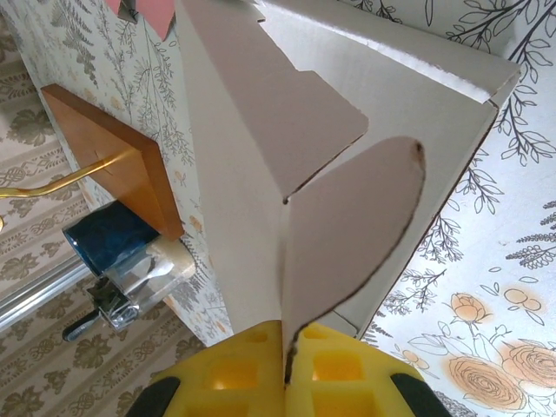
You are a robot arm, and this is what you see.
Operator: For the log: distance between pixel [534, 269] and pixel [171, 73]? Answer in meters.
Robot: Approx. 0.231 m
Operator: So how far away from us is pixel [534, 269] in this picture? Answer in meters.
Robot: Approx. 0.134 m
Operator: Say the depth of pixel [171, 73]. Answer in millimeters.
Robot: Approx. 229 mm
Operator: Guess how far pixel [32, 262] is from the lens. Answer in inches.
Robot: Approx. 27.0 in
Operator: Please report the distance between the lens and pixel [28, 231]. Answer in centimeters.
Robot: Approx. 63.0 cm
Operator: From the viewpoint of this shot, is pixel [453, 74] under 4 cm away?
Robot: Nope
